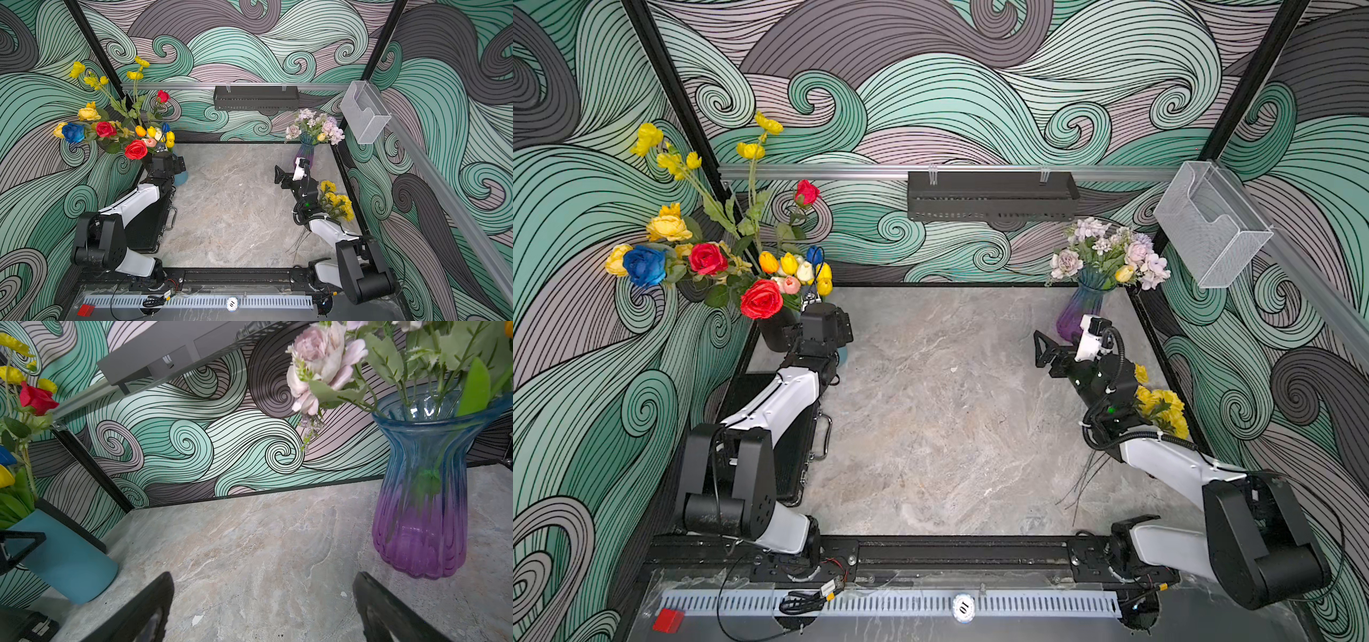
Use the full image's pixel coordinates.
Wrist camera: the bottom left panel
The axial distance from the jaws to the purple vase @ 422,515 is 115 mm.
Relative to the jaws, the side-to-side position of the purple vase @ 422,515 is 193 mm to the right.
